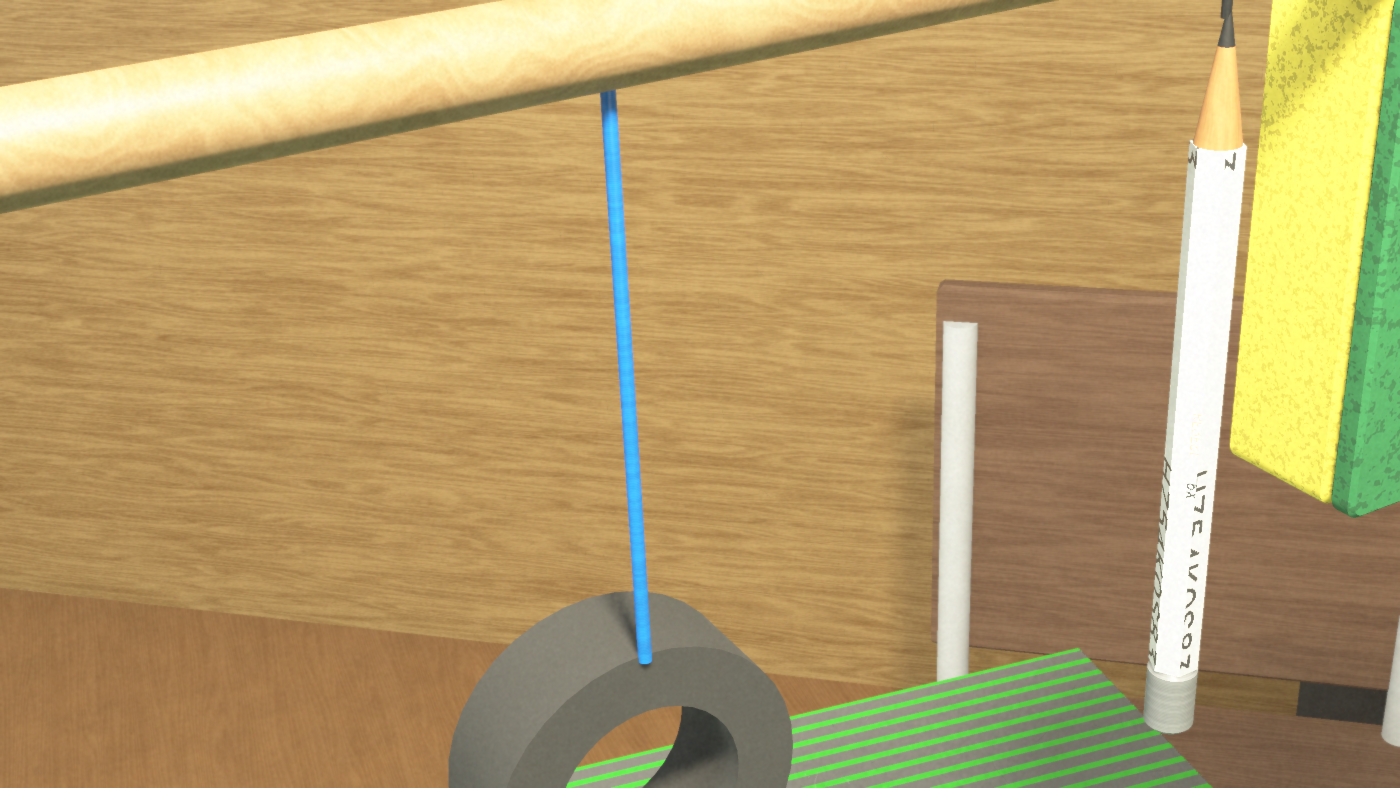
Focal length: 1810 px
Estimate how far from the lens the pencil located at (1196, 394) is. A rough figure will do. 1 foot
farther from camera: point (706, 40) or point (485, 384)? point (485, 384)
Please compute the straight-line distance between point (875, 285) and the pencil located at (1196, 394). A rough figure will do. 6 feet
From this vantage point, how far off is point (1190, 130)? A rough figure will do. 7 feet
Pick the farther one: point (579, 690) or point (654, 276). point (654, 276)
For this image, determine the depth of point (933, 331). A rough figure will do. 7 feet
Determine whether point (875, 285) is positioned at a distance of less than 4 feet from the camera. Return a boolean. false
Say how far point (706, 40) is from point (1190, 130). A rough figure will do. 6 feet
